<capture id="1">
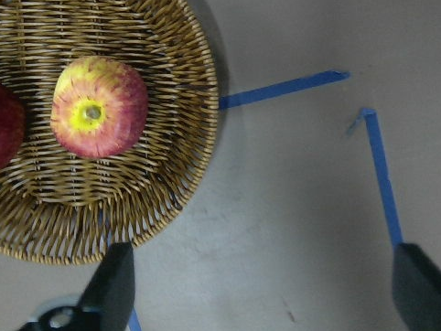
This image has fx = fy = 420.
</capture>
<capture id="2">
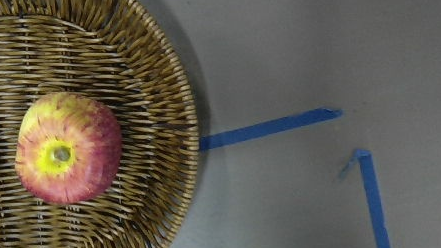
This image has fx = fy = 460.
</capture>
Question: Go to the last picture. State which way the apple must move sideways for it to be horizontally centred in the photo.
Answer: right

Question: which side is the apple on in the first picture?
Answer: left

